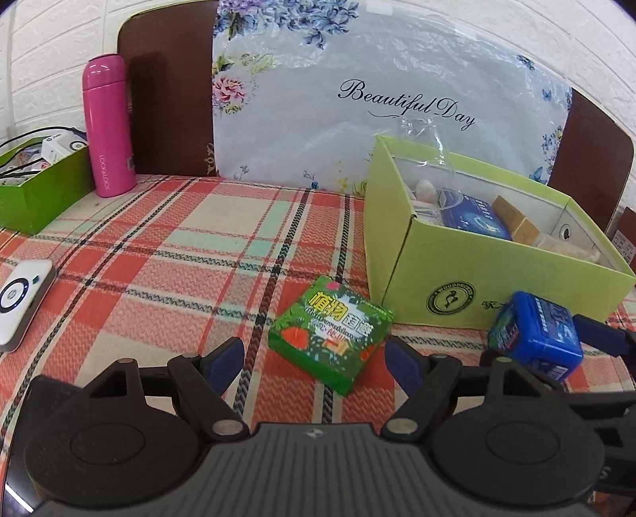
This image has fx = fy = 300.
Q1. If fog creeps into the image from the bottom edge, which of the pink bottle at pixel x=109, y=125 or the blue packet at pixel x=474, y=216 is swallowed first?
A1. The blue packet.

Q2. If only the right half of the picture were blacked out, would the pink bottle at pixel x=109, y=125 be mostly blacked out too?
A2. No.

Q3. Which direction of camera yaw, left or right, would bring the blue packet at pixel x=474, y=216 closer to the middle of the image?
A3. Right.

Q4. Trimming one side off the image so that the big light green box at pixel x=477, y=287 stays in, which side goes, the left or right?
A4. Left.

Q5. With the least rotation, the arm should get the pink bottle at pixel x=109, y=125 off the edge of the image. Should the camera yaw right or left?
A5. Right.

